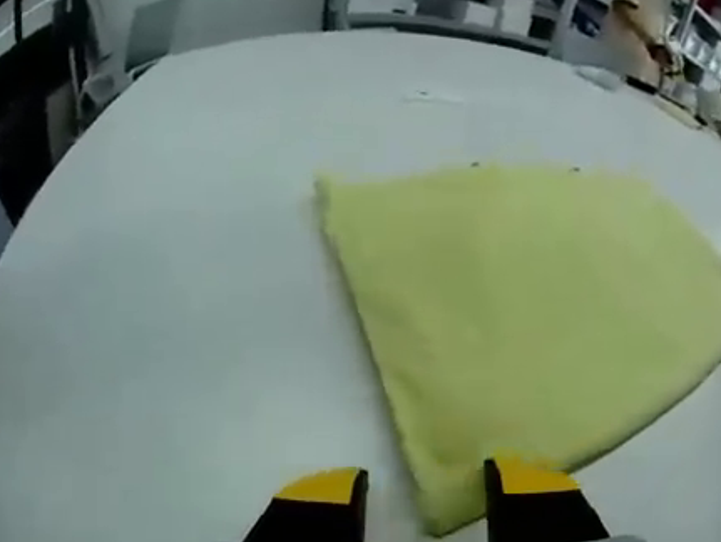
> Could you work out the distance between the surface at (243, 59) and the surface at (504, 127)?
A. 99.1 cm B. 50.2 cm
B.
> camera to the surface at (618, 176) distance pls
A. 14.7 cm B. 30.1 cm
B.
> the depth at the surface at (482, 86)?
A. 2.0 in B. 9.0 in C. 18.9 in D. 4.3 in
C.
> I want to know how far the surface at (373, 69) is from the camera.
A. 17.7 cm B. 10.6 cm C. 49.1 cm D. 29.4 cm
C.
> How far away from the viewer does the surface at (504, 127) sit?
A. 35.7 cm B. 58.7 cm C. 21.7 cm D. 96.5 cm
A.
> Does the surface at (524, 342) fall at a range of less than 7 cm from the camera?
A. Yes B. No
B.
